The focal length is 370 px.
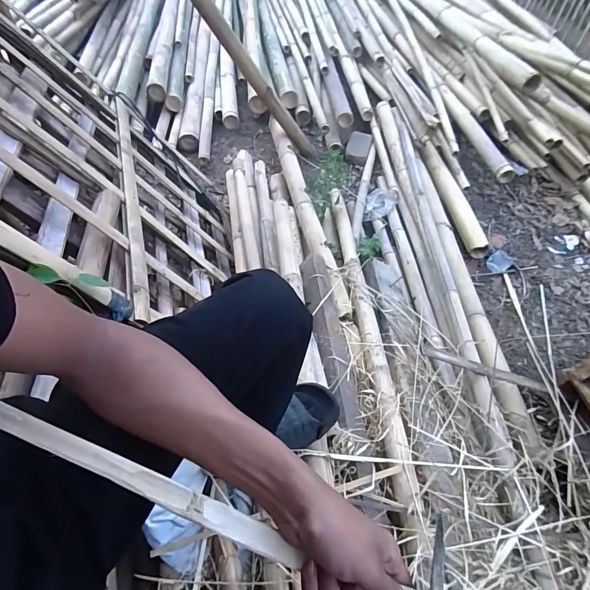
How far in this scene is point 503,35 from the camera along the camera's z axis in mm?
1906

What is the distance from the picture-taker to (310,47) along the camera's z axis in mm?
2085

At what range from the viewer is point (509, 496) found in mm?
714

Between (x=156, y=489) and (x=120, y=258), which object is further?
(x=120, y=258)

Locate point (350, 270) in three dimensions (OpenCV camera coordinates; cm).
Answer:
(16.8, -7.5, 112.3)

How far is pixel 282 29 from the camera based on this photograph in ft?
7.812

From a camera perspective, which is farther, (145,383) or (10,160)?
(10,160)

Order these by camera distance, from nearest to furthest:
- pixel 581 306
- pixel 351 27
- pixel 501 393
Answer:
pixel 501 393
pixel 581 306
pixel 351 27

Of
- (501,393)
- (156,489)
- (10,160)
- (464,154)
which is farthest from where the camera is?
(464,154)

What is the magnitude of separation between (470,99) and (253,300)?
1804 millimetres

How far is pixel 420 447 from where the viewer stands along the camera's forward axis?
2.519 ft

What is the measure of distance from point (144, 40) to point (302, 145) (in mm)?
1312

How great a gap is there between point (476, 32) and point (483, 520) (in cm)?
262.5

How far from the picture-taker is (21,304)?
252 millimetres

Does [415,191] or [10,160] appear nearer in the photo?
[10,160]

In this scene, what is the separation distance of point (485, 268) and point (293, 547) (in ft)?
4.335

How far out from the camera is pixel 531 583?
62.7 centimetres

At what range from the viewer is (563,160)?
1.553 meters

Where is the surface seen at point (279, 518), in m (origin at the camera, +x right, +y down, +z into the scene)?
(-0.012, 0.181, 0.301)

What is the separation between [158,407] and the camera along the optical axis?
31.5 centimetres

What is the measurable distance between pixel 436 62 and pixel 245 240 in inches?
64.32

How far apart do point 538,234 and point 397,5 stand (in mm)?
1794

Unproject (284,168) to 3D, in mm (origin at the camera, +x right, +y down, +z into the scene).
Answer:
(-45, -533, 1560)
